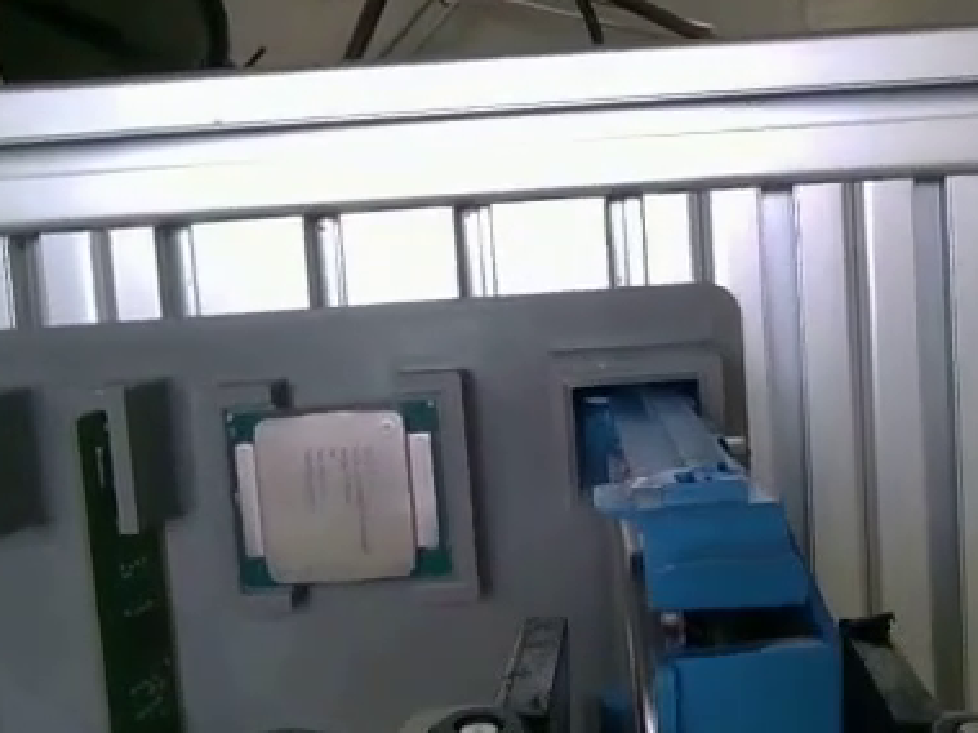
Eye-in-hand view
If this picture were rotated 180 degrees, would the thin green memory strip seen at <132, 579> end up to the right or left of the square silver processor chip seen at <334, 471>? Return JSON.
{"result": "right"}
With col = int(2 * x / width), which index would the square silver processor chip seen at <334, 471> get, column 1 or column 0? Return JSON.
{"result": "column 0"}
To tow the thin green memory strip further from the centre of the photo, which side of it should the rope be tied to, right or left? Return JSON.
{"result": "left"}
